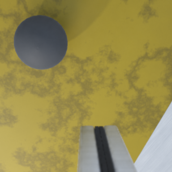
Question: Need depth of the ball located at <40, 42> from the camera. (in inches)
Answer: Its depth is about 5 in.

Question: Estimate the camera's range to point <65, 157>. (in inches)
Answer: About 9 in.

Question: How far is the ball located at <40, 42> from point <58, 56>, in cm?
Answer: Somewhere around 2 cm.

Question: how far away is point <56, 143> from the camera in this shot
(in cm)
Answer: 22 cm, roughly.

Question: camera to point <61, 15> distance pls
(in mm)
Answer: Depth: 166 mm.

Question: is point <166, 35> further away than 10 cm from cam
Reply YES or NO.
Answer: YES

